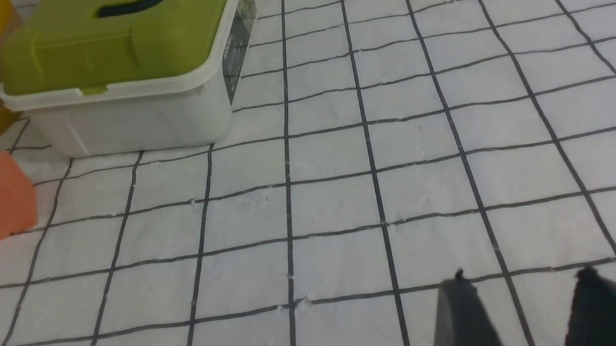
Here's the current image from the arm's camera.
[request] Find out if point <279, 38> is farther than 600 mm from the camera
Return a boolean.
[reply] False
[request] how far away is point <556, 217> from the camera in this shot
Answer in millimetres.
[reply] Roughly 278 mm
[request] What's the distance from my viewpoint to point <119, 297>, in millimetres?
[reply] Roughly 306 mm
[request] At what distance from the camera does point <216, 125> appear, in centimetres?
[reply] Roughly 37.2 cm
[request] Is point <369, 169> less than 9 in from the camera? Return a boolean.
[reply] False
